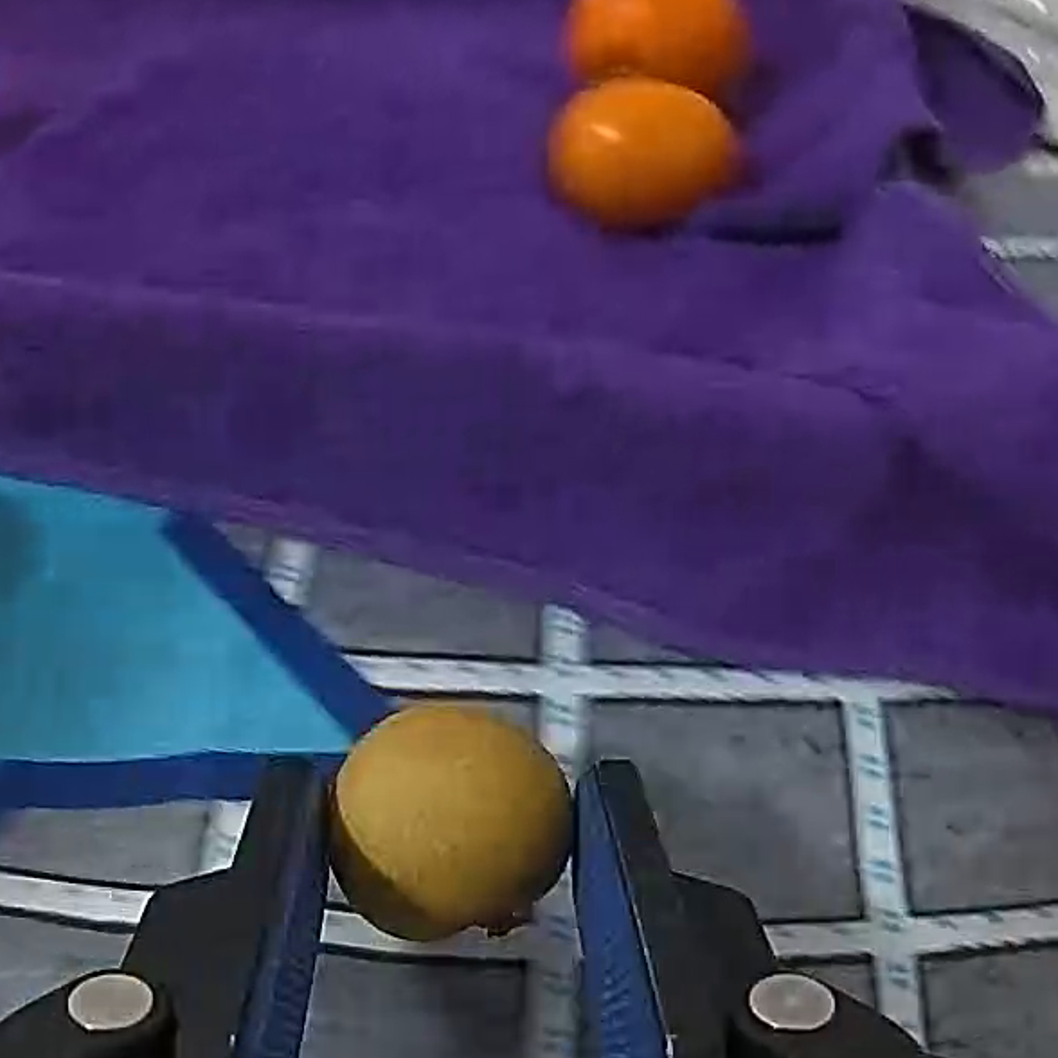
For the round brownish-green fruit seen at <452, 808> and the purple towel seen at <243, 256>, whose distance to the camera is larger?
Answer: purple towel
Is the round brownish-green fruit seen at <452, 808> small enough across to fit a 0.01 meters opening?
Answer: No.
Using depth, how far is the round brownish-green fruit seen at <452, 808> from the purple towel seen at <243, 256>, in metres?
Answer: 0.15
